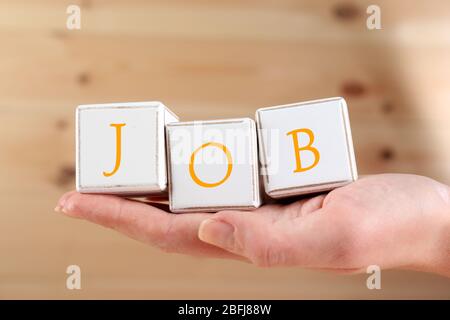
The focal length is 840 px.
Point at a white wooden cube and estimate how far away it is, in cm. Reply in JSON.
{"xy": [122, 148], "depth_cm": 38.6}
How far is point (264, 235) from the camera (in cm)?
32.5
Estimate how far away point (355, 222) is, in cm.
33.4
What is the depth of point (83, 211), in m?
0.37
